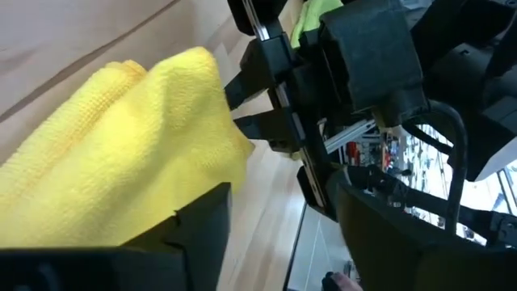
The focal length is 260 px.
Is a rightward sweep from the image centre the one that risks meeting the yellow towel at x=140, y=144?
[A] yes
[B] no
B
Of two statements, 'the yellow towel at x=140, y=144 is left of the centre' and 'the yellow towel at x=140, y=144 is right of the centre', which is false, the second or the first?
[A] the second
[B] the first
A
